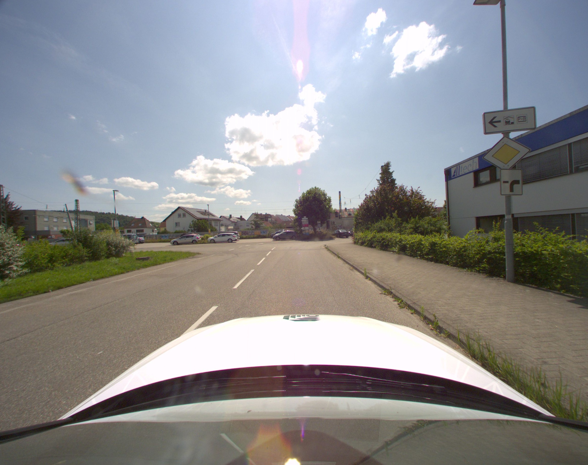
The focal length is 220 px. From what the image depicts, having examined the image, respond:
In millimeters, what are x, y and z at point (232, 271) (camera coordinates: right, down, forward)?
(-2686, 1643, 9063)

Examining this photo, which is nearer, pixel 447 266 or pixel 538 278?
pixel 538 278

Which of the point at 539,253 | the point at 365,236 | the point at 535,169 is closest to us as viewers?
the point at 539,253

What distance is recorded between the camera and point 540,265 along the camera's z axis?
15.3 ft

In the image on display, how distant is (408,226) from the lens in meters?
15.8

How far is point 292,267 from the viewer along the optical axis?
943 centimetres

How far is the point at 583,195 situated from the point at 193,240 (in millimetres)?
37354

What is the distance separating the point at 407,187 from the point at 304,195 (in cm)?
2085

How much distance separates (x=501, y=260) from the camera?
5.39 meters

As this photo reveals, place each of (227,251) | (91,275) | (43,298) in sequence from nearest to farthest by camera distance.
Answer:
(43,298)
(91,275)
(227,251)

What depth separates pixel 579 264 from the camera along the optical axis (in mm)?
3933

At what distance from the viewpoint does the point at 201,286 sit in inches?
263

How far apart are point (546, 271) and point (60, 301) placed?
464 inches

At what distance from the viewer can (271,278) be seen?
714 cm

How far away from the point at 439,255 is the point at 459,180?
10.6 metres

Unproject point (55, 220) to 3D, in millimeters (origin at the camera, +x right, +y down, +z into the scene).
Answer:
(-78492, -3463, 71029)

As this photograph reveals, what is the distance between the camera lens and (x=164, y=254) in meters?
18.5

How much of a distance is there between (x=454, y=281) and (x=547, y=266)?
1662 millimetres

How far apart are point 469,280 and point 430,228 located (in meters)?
11.4

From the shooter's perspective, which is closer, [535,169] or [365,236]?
[535,169]

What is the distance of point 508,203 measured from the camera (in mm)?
11886

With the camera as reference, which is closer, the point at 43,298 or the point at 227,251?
the point at 43,298

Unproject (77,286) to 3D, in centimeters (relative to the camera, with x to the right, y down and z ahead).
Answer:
(-811, 202, 807)
